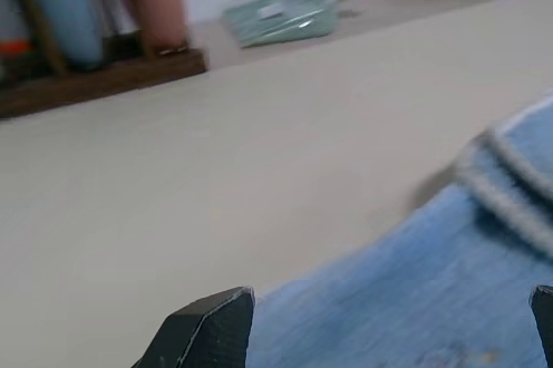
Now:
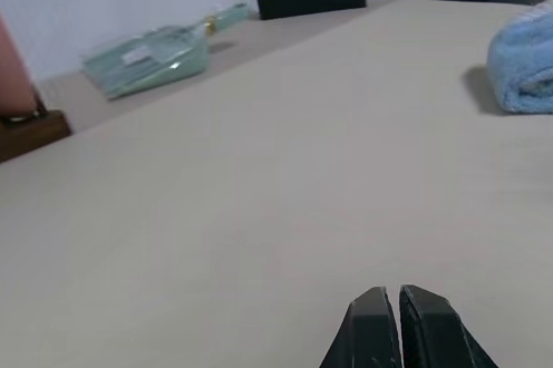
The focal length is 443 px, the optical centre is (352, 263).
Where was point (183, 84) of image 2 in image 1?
[310, 42]
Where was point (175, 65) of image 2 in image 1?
[305, 24]
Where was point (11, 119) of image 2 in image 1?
[160, 51]
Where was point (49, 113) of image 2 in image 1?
[190, 50]
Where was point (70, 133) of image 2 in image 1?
[205, 70]
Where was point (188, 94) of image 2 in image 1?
[313, 52]
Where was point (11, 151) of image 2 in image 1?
[156, 78]
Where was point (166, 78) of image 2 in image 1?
[295, 35]
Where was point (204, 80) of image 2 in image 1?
[329, 42]
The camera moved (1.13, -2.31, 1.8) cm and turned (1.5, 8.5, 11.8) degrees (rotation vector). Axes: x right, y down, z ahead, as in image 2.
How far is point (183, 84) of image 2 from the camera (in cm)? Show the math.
Same point in image 1: (310, 42)
Lens distortion: small
With the camera's turn undone = (310, 42) rotated by (-1.5, -8.5, -11.8) degrees = (199, 70)
Disparity in x = 199 − 183 = 16 px
Pixels from centre = 199 − 352 = -153 px
Depth = (focal length × move right − pixels from centre × move ahead) ÷ disparity = (443 × 1.13 − (-153) × 1.8) ÷ 16 = (500.59 − (-275.4)) ÷ 16 = 775.99 ÷ 16 = 48.5 cm
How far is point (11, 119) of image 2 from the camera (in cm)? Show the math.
Same point in image 1: (160, 51)
Lens distortion: too large to triangulate
Estimated depth ≈ 38.0 cm
